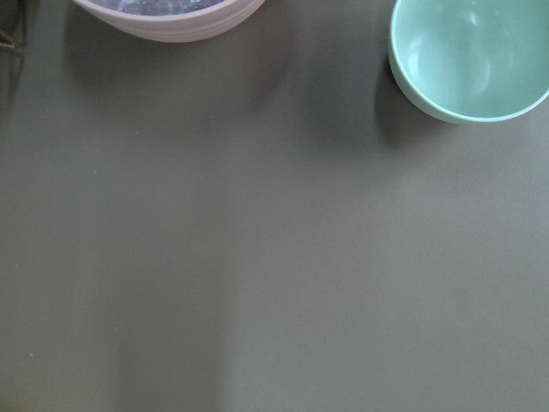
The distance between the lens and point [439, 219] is 33.8 centimetres.
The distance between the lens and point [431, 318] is 33.2 centimetres.
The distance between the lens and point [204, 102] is 34.3 centimetres.
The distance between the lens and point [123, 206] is 33.5 centimetres.
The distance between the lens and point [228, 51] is 34.7 centimetres.
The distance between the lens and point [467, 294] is 33.4 centimetres.
